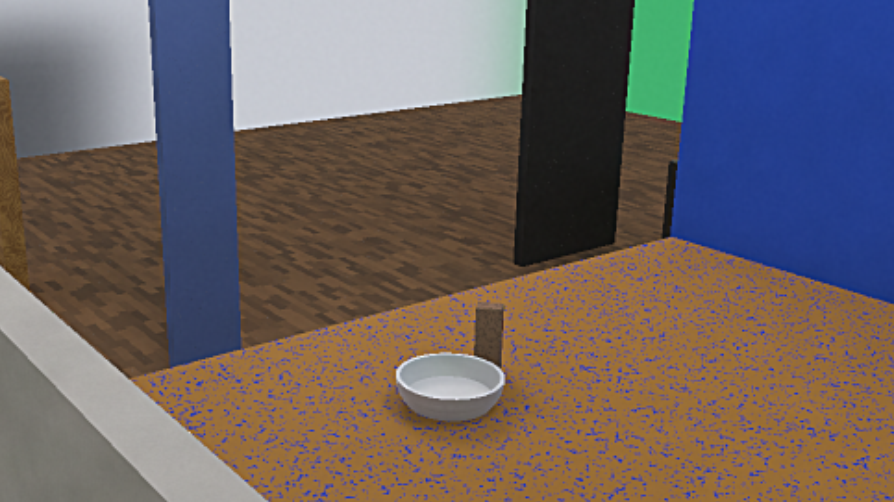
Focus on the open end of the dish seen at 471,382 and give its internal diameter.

3.5 inches

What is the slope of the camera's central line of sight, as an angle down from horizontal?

18°

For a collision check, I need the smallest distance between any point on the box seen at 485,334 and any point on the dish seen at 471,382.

0.6 inches

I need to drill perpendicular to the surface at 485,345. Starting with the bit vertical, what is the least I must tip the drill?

90°

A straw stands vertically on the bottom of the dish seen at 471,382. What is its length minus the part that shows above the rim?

0.8 inches

